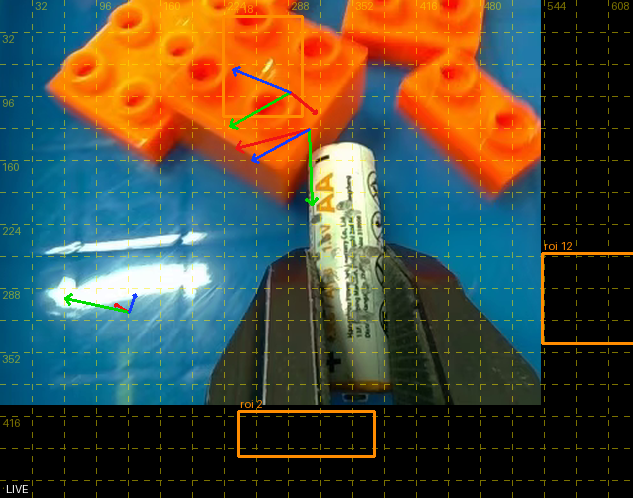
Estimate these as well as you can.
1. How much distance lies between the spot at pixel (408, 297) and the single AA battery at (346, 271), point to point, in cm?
1.9 cm
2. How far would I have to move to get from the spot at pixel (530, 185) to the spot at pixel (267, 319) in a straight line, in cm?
7.7 cm
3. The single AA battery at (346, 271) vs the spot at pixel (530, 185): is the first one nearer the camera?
Yep
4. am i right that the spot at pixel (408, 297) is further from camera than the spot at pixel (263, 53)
Nope
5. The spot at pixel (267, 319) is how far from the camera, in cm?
7.2 cm
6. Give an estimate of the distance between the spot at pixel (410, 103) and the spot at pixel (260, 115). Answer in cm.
3.8 cm
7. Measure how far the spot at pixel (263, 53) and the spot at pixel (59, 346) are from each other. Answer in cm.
7.6 cm
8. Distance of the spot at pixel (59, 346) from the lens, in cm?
10.2 cm
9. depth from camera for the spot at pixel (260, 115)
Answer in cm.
10.6 cm
